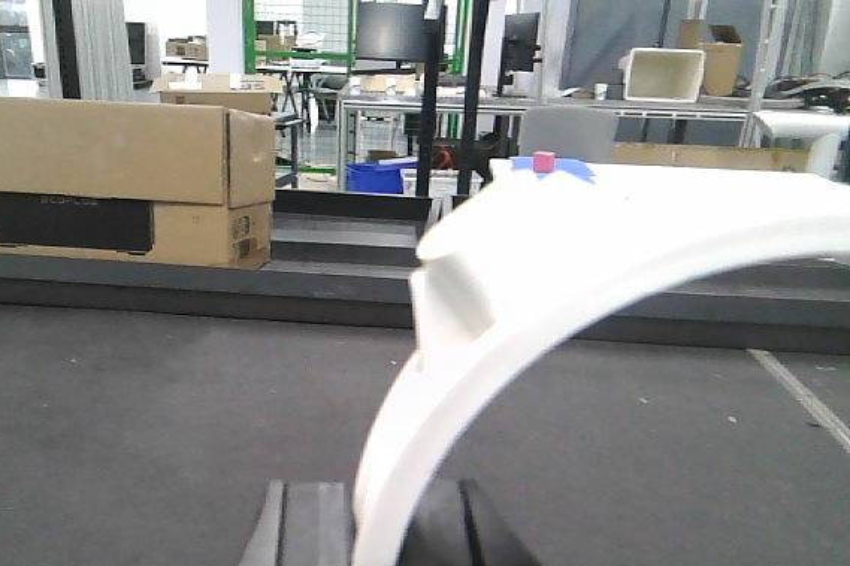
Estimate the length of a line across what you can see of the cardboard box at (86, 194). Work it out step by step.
True size ~ 22.9 cm
Endpoints: (82, 257), (92, 102)
Size in pixels = sqrt((92 - 82)**2 + (257 - 102)**2) = 155 px
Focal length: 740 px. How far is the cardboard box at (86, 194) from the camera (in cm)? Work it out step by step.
Depth = focal length * true size / size in pixels = 740 * 22.9 / 155 = 109.3 cm
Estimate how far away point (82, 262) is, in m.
1.06
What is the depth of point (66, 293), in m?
1.09
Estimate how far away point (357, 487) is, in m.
0.09
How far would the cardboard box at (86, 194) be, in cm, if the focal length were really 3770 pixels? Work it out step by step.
Depth = focal length * true size / size in pixels = 3770 * 22.9 / 155 = 557.0 cm
